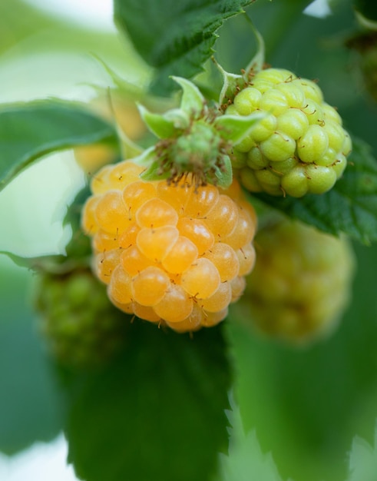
* **the ripe yellow raspberry at (169, 245) depth (from camera):** 5 inches
* **nearer the camera, point (185, 257) or point (149, 35):** Point (185, 257)
* **point (300, 176) camera range:** 5 inches
* **measured depth of point (236, 101):** 5 inches
* **3D distance between point (149, 35) and point (185, 257):** 2 inches
